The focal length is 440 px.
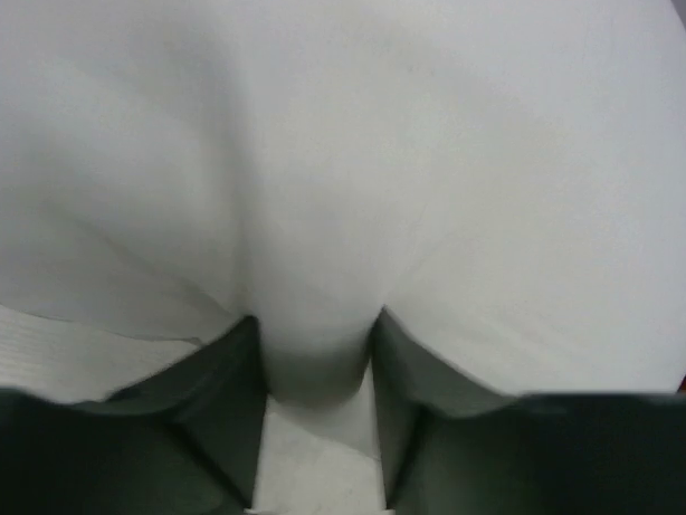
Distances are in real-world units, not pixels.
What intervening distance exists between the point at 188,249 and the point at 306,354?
0.049 metres

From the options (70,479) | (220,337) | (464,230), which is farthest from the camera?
(464,230)

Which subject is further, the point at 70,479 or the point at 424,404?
the point at 424,404

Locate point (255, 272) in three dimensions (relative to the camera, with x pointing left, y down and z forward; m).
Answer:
(0.027, 0.004, 0.134)

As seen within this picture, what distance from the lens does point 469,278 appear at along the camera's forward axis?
190mm

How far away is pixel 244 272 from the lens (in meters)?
0.136

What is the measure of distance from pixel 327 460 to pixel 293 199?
24.7 centimetres

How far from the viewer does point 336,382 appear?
0.137m

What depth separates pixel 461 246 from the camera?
0.188 m

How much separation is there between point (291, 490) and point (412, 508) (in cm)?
27.1

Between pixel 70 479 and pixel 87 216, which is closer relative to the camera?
pixel 70 479

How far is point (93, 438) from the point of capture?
0.044m

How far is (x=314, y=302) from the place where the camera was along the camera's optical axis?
0.436 feet

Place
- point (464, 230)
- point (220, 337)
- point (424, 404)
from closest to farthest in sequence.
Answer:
point (424, 404) < point (220, 337) < point (464, 230)

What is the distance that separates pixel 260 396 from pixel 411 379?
0.050 metres

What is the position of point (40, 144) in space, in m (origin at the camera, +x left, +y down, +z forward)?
(0.086, -0.032, 0.123)

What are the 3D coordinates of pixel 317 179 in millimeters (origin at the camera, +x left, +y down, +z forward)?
(8, -26, 145)

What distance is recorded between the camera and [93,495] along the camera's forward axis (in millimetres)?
45

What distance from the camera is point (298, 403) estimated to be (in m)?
0.139

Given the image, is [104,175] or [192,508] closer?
[192,508]

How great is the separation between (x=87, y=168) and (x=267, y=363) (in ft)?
0.254

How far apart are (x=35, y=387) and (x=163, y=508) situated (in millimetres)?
219

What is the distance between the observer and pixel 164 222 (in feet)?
0.438
